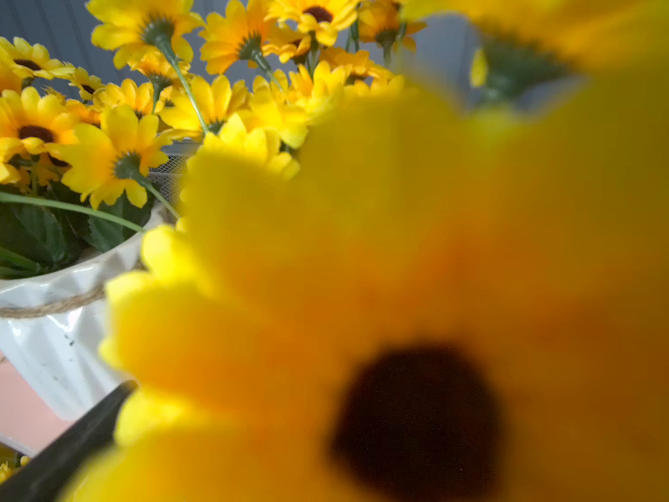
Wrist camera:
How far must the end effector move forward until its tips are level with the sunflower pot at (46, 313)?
about 3.0 centimetres
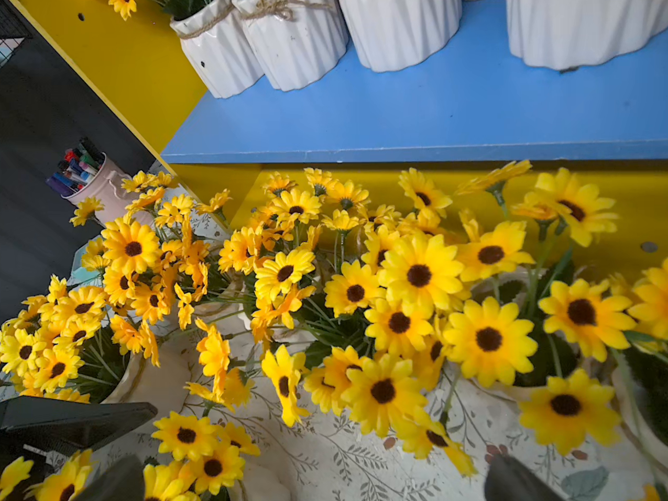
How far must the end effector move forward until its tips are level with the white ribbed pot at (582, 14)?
about 17.4 centimetres
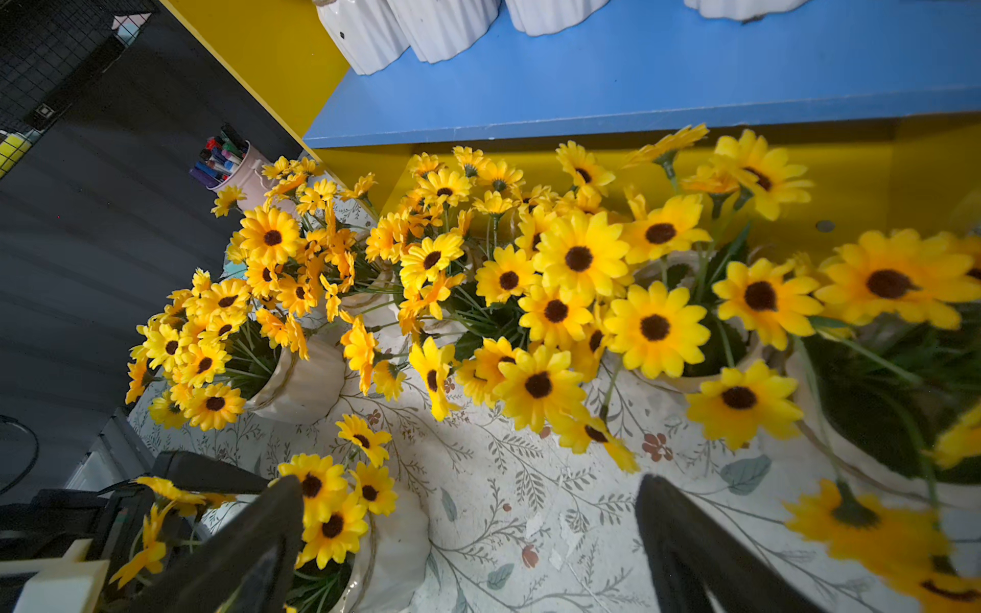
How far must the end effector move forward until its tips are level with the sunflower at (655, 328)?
about 7.0 centimetres
